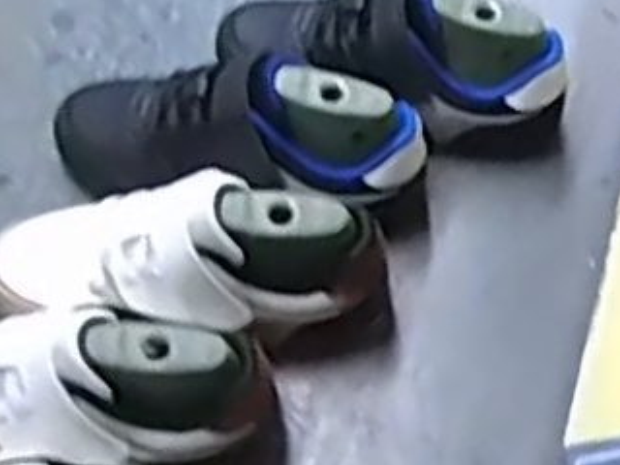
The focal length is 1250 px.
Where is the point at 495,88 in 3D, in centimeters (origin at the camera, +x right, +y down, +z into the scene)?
(9.2, -7.2, 61.9)

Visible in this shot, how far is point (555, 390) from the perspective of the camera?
575mm

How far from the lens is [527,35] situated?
1.981ft

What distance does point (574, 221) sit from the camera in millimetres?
617

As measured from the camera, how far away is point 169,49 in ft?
2.330

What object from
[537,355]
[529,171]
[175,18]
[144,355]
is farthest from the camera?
[175,18]

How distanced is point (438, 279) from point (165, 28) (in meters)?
0.227

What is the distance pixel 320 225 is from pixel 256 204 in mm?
29

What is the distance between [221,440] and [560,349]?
0.167 m

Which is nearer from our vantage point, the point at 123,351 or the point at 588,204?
the point at 123,351

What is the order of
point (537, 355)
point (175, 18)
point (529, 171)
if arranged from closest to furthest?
1. point (537, 355)
2. point (529, 171)
3. point (175, 18)

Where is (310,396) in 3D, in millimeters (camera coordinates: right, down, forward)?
(1, 76, 586)

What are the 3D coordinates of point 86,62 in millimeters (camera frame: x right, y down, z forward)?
(-122, -93, 706)

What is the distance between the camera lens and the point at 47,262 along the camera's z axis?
0.605 meters

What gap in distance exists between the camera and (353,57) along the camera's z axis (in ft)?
2.062

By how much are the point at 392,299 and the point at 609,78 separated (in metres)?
0.183

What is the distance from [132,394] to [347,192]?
141 millimetres

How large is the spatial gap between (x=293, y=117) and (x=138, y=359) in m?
0.142

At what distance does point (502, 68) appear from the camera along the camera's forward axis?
0.615 meters

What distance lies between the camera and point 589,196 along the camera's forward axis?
0.629m

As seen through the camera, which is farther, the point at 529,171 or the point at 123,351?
the point at 529,171

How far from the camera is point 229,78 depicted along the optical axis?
60.4 centimetres

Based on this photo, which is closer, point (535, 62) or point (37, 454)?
point (37, 454)
